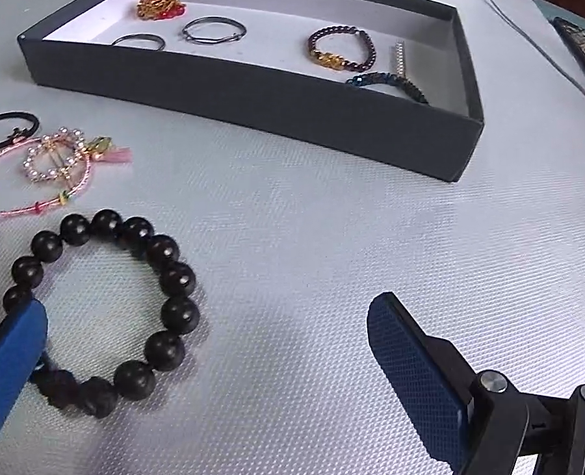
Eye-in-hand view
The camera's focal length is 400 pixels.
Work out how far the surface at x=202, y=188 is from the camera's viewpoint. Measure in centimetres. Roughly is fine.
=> About 19 cm
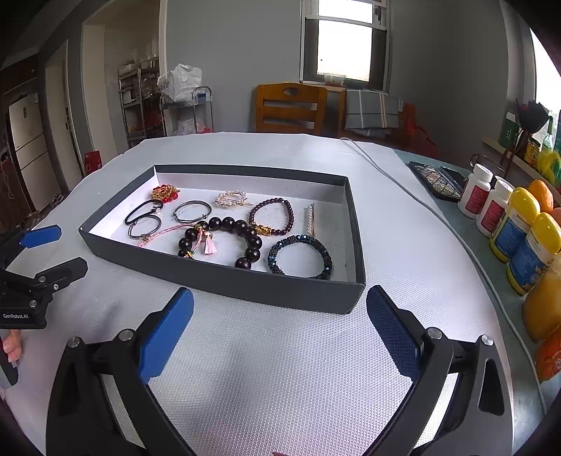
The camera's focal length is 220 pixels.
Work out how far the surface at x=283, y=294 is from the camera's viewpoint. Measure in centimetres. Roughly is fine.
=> About 15 cm
